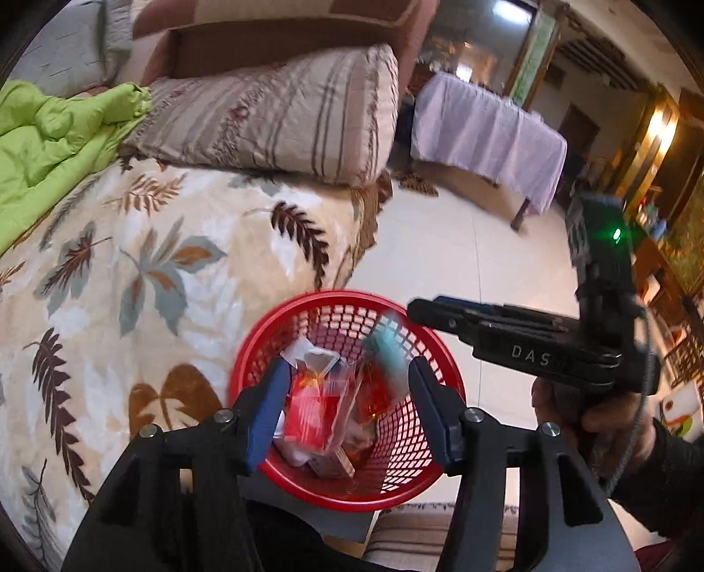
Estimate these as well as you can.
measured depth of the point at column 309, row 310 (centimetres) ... 26
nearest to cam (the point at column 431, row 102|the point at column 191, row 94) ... point at column 191, row 94
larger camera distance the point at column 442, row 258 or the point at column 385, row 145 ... point at column 442, row 258
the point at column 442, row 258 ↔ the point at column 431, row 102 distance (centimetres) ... 96
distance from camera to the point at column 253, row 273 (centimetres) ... 28
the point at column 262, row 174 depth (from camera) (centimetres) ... 41
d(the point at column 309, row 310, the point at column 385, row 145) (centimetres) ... 32
